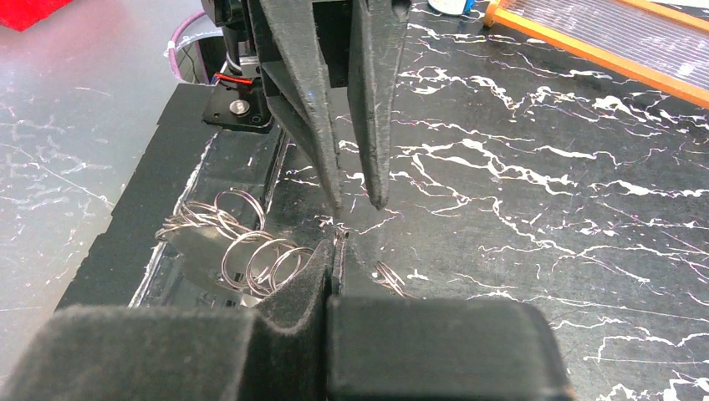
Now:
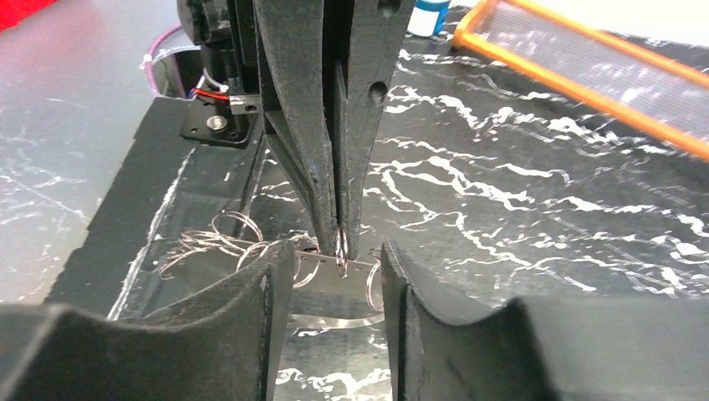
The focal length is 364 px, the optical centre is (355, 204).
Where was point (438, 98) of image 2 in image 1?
[470, 78]
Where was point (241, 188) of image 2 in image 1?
[264, 173]
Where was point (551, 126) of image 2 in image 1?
[596, 104]
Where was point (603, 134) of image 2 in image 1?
[656, 112]
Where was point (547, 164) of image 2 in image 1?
[591, 146]
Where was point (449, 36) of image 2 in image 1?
[480, 14]
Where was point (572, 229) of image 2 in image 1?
[622, 215]
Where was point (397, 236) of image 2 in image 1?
[428, 221]
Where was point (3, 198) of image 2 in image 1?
[32, 184]
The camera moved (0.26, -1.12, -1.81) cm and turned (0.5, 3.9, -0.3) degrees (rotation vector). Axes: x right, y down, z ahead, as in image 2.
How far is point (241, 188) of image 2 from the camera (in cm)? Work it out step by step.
Same point in image 1: (264, 173)
Lens distortion: small
Corrected for the turn = (264, 173) rotated by (-0.5, -3.9, 0.3) degrees = (237, 175)
Disparity in y = 175 - 188 = -13 px
Pixels from centre = 175 - 204 = -29 px
Depth = (focal length * move down - pixels from centre * move ahead) / disparity = (364 * (-1.12) - (-29) * (-1.81)) / (-13) = (-407.68 - 52.49) / (-13) = -460.17 / (-13) = 35.4 cm
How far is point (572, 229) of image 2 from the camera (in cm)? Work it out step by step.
Same point in image 1: (622, 215)
Lens distortion: small
Corrected for the turn = (622, 215) rotated by (-0.5, -3.9, 0.3) degrees = (586, 219)
Disparity in x = 586 - 572 = 14 px
Pixels from centre = 586 - 355 = 231 px
Depth = (focal length * move right - pixels from centre * move ahead) / disparity = (364 * 0.26 - 231 * (-1.81)) / 14 = (94.64 - (-418.11)) / 14 = 512.75 / 14 = 36.6 cm
